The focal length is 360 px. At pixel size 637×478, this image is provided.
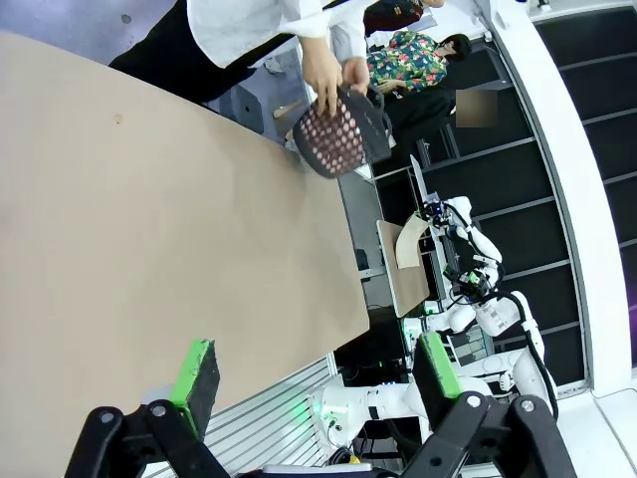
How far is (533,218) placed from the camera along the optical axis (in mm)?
3972

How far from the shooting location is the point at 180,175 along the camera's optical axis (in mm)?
613

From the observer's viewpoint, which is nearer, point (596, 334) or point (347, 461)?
point (347, 461)

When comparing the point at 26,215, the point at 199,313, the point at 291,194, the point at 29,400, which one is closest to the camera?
the point at 29,400

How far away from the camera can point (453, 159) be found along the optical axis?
445.3cm

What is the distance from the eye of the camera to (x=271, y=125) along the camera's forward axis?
96.25 inches

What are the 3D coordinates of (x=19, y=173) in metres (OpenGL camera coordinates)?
(-0.373, 0.088, -0.335)

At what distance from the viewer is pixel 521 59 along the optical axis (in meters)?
3.711

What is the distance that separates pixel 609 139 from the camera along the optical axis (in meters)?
3.287

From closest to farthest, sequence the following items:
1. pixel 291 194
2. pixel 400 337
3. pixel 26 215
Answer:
pixel 26 215, pixel 291 194, pixel 400 337

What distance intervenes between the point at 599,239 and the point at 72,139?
15.743 feet

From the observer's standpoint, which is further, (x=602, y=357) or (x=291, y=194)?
(x=602, y=357)

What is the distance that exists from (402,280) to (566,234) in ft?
9.628

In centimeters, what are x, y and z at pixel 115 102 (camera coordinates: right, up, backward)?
(-33.2, 23.5, -49.9)

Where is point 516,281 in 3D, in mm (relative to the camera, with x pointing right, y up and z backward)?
(2527, -467, -4112)

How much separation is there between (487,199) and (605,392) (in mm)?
3084

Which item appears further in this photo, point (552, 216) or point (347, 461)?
point (552, 216)

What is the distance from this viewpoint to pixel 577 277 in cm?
363.5

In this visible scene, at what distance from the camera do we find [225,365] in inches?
23.60

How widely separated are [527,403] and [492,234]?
470.9 cm

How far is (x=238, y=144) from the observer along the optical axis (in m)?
0.804

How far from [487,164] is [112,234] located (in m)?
4.636

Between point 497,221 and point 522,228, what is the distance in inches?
13.51
